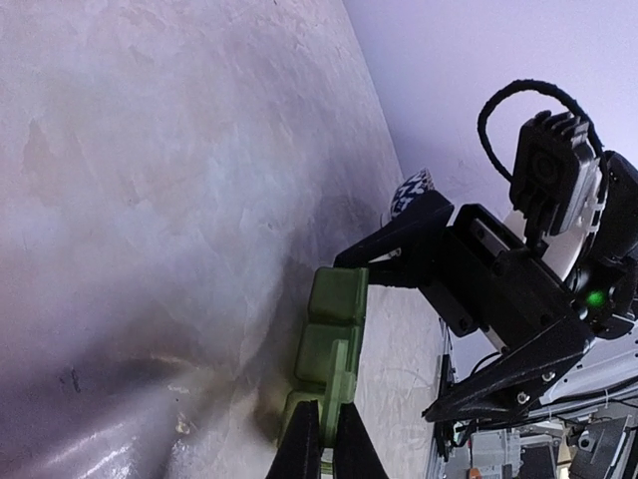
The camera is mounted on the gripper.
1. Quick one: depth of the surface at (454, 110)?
Roughly 57.4 cm.
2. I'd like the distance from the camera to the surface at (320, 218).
Looks like 21.5 cm.
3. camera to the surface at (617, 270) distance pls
The camera is 18.2 cm from the surface at (617, 270).
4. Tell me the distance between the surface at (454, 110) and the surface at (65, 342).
Around 64.4 cm, point to point.
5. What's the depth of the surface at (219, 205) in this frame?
Around 13.0 cm.
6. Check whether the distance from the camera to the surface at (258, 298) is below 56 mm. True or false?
false
